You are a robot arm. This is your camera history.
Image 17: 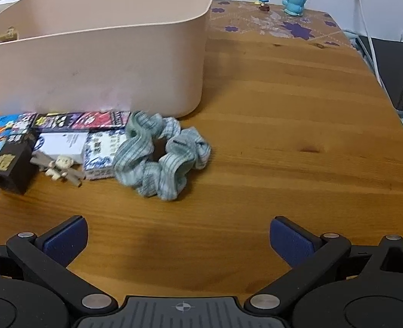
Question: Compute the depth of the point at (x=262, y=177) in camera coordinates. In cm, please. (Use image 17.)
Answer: Roughly 26.6 centimetres

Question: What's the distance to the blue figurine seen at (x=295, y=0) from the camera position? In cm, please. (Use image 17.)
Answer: Roughly 51.7 centimetres

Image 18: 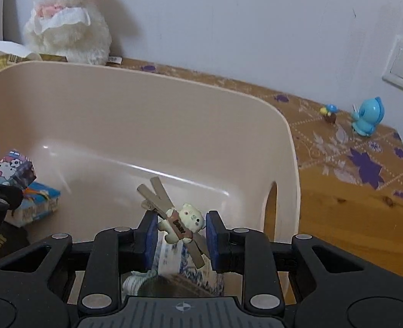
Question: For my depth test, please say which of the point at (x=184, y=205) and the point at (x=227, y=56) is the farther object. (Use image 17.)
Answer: The point at (x=227, y=56)

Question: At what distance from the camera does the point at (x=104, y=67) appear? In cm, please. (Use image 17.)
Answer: Roughly 24.3 centimetres

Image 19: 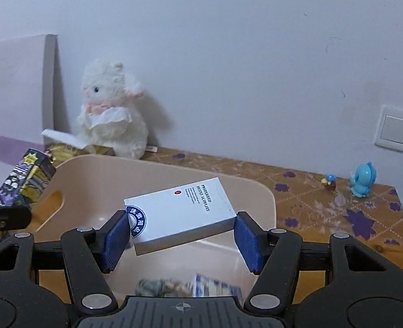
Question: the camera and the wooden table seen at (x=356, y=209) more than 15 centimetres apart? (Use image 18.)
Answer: Yes

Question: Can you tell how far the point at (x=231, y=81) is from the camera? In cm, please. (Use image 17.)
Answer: Roughly 36.6 centimetres

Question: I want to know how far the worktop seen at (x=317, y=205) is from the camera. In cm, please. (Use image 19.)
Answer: Roughly 50.8 centimetres

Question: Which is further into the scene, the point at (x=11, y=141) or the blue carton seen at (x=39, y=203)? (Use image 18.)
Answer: The point at (x=11, y=141)

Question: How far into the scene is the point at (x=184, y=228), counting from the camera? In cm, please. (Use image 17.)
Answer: Roughly 23.1 centimetres

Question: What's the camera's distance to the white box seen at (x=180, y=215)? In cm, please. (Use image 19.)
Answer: Roughly 14.4 centimetres

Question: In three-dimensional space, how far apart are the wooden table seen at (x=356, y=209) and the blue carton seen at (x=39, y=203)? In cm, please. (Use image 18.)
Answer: Roughly 36.5 centimetres

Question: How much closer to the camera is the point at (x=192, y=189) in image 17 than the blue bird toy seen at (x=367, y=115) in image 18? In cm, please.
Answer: 16.4 centimetres

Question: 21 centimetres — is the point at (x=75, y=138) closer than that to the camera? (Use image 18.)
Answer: No

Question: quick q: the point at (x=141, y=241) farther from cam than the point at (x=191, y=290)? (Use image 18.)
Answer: No

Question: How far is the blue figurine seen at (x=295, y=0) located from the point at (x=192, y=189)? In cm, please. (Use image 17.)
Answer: Roughly 50.3 centimetres

